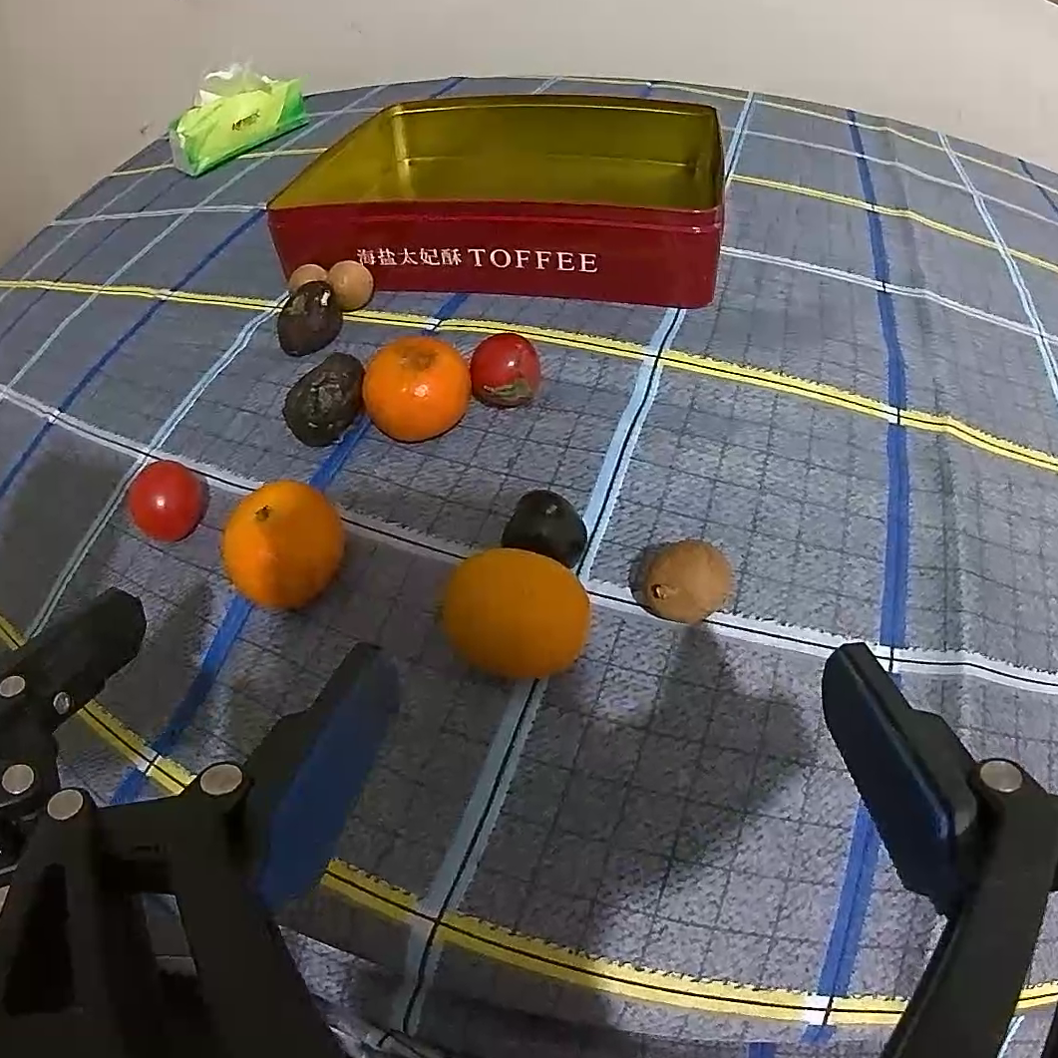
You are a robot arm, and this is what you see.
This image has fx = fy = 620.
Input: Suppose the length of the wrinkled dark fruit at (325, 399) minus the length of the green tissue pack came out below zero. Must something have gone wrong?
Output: no
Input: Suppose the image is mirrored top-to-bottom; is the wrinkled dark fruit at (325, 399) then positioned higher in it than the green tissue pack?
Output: yes
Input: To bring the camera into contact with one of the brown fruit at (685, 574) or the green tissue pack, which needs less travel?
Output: the brown fruit
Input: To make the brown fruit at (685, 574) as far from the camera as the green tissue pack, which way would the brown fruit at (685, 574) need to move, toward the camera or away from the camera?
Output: away from the camera
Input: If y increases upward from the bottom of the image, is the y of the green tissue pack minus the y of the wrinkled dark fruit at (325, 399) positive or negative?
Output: positive
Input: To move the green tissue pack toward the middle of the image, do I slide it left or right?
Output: right
